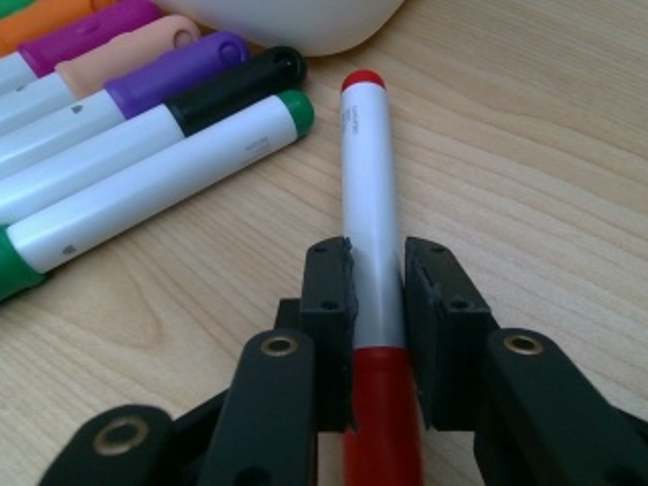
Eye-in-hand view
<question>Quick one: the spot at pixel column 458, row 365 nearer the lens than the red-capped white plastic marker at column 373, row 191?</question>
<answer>Yes.</answer>
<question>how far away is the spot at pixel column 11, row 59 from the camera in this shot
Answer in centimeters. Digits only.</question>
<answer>14.4</answer>
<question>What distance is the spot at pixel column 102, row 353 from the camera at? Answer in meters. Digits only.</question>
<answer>0.114</answer>
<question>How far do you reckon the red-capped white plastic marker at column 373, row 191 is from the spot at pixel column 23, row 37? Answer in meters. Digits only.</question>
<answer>0.134</answer>
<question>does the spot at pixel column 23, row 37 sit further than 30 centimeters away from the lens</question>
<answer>No.</answer>
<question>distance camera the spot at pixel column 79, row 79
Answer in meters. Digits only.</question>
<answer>0.140</answer>
